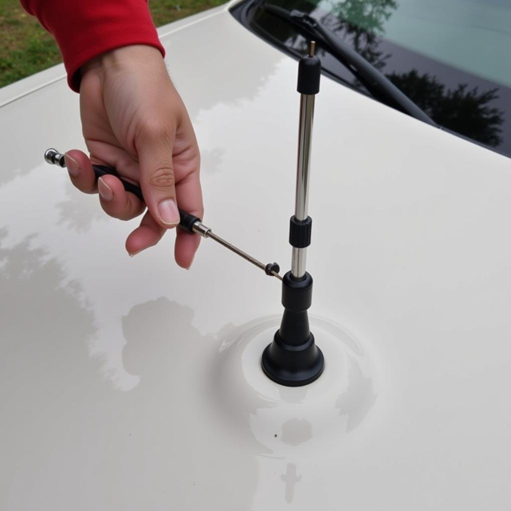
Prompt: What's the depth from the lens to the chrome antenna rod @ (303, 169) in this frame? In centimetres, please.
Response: Depth: 65 cm.

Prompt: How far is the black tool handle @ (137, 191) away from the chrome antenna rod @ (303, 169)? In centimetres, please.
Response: Looks like 21 cm.

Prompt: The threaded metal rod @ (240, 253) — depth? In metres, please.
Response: About 0.72 m.

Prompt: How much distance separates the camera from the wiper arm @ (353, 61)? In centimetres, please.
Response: The camera is 102 cm from the wiper arm @ (353, 61).

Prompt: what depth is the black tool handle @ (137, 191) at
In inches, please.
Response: Approximately 32 in.

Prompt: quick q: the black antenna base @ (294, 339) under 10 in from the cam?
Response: No.

